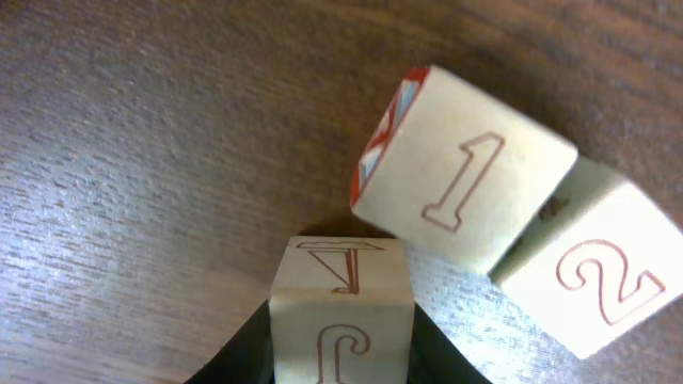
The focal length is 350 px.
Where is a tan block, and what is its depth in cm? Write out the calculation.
Position in the image: (343, 302)
Opposite edges: (270, 310), (413, 310)
Apparent size = 413 - 270 = 143 px
Physical size ≈ 3.0 cm
Depth = focal length · physical size / apparent size = 350 · 3.0 / 143 = 7.3 cm
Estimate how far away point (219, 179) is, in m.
0.098
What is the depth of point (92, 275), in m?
0.111
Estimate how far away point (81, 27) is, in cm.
8.7
